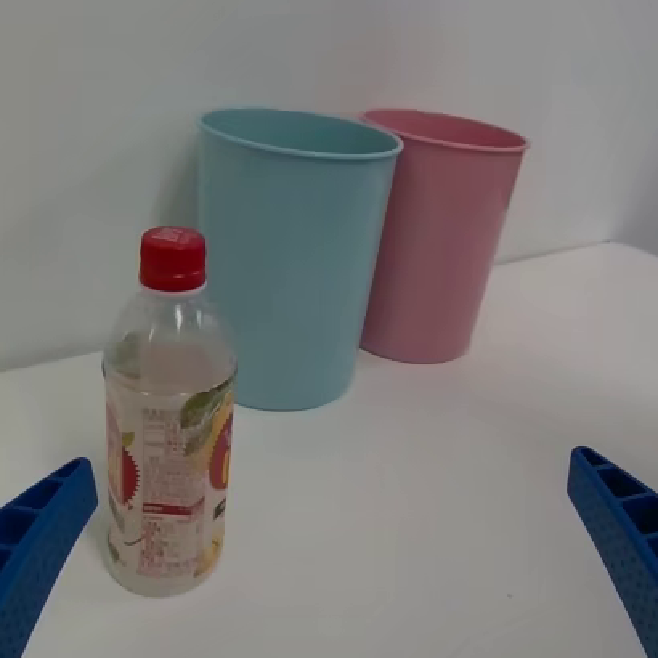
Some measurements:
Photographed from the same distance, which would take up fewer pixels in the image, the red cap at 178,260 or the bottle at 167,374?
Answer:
the red cap
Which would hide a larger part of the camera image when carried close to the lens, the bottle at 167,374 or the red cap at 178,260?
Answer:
the bottle
